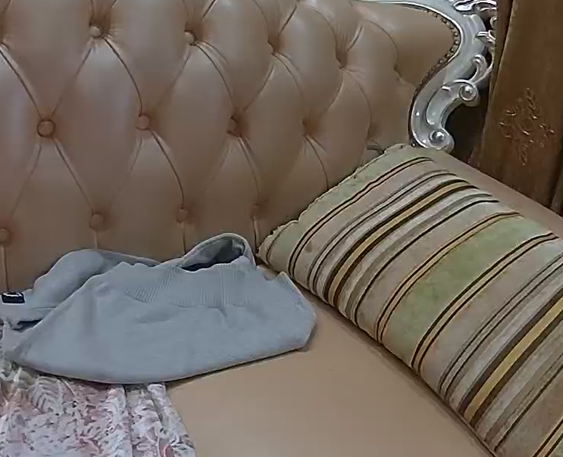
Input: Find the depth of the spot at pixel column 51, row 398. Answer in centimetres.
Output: 35.5 centimetres.
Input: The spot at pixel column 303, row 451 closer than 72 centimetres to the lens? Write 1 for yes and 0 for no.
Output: 1
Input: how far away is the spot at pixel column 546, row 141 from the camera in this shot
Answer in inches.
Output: 32.6 inches.
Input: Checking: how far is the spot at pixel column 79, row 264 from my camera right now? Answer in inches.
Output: 21.5 inches.
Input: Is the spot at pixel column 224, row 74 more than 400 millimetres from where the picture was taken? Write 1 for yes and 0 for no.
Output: 1
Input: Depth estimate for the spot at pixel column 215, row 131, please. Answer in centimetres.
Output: 65.1 centimetres.
